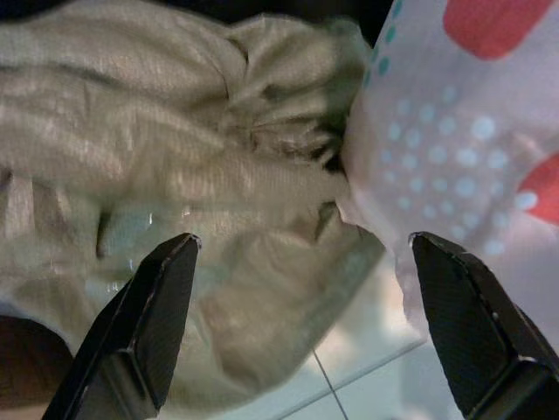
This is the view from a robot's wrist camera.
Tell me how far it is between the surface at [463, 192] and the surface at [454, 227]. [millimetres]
about 28 mm

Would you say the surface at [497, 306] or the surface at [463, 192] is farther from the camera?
the surface at [463, 192]

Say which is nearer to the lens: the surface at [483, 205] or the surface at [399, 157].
the surface at [483, 205]

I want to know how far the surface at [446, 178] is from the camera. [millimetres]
about 243 mm

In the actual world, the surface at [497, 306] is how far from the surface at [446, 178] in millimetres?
about 184 mm

